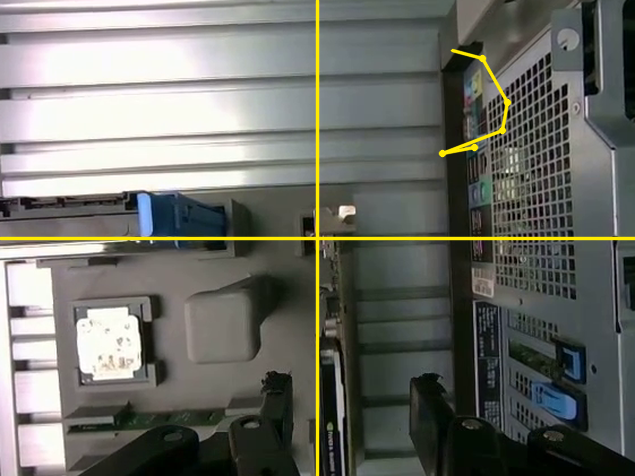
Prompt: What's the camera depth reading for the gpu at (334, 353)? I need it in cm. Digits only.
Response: 24.9

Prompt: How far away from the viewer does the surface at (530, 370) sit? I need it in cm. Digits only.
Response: 26.9

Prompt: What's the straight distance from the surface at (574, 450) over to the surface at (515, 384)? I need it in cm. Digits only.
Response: 22.3

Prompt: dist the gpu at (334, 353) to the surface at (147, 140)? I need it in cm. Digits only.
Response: 20.8

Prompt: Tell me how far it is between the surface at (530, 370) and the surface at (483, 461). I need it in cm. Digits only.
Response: 21.3

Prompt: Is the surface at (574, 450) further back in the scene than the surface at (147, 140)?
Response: no

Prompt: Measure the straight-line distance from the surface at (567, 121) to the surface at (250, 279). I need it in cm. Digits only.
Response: 19.7

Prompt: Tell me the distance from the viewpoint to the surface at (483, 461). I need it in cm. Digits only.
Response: 8.5

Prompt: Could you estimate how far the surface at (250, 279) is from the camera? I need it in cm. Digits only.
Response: 29.0

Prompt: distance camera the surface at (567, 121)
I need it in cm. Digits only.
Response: 18.9

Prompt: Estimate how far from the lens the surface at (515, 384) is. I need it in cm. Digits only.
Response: 29.2

